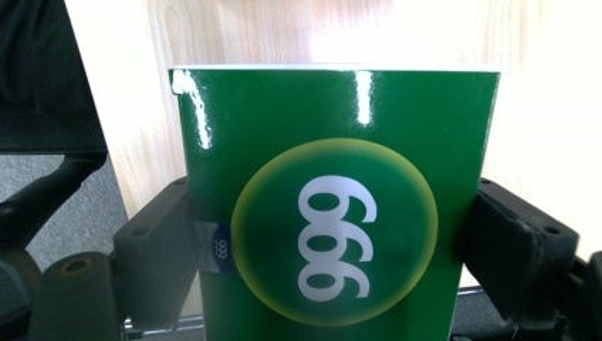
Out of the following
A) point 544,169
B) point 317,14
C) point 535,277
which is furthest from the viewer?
point 544,169

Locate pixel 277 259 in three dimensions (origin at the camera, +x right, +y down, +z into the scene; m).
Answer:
(-0.006, 0.023, 0.082)

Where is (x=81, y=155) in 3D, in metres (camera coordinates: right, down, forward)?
(-0.337, -0.024, 0.473)

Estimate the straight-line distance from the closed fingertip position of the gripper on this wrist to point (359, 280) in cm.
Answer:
3.7

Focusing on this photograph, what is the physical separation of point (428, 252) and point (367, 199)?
2.3 centimetres

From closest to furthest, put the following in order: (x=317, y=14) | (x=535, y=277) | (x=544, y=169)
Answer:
(x=535, y=277) < (x=317, y=14) < (x=544, y=169)

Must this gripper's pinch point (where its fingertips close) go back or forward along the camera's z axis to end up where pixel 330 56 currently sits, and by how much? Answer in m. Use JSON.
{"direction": "forward", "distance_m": 0.127}

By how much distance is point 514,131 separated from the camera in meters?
0.27

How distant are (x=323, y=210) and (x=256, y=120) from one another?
28 mm

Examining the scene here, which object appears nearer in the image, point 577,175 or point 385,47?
point 385,47

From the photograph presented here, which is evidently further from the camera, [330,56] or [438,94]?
[330,56]

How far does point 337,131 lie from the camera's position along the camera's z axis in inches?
2.86

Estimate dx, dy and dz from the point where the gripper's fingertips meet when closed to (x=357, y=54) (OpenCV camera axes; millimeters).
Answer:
(36, -99, 127)

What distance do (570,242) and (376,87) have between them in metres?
0.05

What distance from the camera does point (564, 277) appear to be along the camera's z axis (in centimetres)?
6.4

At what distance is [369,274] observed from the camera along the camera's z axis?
0.271 ft

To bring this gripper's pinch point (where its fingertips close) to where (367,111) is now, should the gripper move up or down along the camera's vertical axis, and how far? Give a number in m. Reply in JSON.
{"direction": "up", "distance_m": 0.022}

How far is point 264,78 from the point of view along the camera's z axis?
0.07 metres

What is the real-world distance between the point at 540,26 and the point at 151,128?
31.9 centimetres

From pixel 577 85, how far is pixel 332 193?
296mm

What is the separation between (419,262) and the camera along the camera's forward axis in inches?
3.26

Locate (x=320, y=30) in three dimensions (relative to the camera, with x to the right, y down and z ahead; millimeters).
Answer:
(15, -106, 232)

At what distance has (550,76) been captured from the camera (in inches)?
9.92

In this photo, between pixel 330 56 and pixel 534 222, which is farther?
pixel 330 56

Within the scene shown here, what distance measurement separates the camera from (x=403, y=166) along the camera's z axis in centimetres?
7.5

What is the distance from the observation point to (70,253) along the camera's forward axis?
1.04 meters

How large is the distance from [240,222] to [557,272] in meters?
0.07
